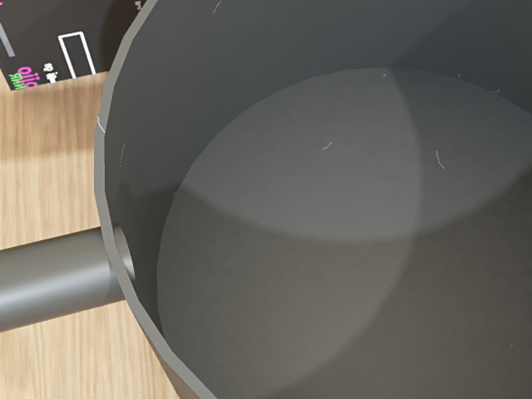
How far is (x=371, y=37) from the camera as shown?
38.4 centimetres

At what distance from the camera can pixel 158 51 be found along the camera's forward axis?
0.990 ft

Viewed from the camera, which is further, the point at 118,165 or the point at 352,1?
the point at 352,1

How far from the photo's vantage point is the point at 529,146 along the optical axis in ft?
1.28

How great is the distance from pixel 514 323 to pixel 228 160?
132 mm

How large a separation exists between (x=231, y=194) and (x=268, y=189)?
0.02 meters

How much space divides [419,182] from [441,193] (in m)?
0.01

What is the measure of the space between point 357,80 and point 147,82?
0.13 m

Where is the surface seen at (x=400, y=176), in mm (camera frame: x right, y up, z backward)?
(55, 9, -383)

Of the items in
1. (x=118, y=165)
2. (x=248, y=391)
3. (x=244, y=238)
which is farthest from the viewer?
(x=244, y=238)

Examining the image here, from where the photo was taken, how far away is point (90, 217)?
0.38 m

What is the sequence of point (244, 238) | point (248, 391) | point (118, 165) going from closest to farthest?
point (118, 165) < point (248, 391) < point (244, 238)

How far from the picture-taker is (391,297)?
362 millimetres

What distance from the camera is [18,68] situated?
1.280 ft

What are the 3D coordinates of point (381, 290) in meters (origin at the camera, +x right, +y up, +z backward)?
(0.045, -0.036, -0.363)

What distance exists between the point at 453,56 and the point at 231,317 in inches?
5.65

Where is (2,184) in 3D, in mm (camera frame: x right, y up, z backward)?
(-110, 6, -387)

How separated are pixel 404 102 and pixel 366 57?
0.03 metres

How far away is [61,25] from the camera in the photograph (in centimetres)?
37.1

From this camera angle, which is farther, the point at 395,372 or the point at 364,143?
the point at 364,143

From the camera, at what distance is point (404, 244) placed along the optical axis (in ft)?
1.22

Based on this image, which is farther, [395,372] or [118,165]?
[395,372]

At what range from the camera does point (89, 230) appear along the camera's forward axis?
258mm
